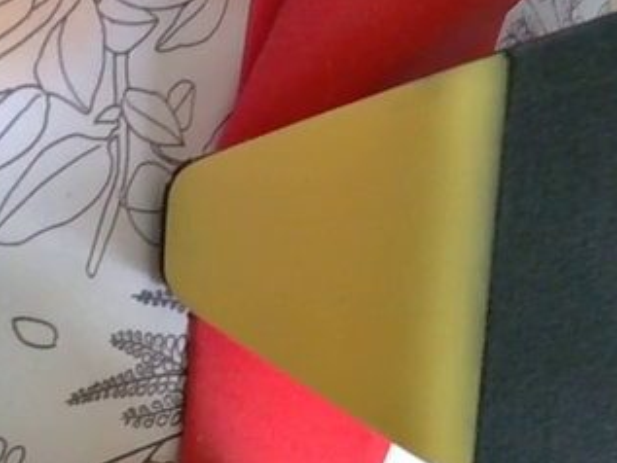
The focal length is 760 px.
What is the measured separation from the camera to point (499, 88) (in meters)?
0.062

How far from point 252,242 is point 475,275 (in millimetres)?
23

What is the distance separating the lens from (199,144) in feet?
0.302

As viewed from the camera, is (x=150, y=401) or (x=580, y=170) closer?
(x=580, y=170)

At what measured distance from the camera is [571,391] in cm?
6.4

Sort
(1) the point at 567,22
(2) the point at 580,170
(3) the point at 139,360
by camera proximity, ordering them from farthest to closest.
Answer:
(1) the point at 567,22 → (3) the point at 139,360 → (2) the point at 580,170

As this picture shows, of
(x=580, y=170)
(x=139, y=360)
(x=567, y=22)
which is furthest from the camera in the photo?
(x=567, y=22)

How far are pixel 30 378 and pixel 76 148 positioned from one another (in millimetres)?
25

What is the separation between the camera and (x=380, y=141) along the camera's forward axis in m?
0.067

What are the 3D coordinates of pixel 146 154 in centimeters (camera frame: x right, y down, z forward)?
(-1.9, -0.9, 8.6)

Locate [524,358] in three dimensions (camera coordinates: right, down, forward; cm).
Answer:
(1.8, 1.0, 6.4)

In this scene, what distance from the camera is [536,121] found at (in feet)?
0.204

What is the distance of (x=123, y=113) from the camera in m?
0.084

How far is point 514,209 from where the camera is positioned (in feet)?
0.206

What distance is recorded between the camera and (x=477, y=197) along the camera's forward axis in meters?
0.063

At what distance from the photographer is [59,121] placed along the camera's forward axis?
0.078m

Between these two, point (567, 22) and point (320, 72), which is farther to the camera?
point (567, 22)

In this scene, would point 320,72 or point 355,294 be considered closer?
point 355,294

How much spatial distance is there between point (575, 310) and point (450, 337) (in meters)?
0.010

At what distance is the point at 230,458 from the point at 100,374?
0.069 feet

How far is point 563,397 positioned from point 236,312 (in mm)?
32

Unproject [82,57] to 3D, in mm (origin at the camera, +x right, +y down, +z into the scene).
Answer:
(-24, -19, 80)
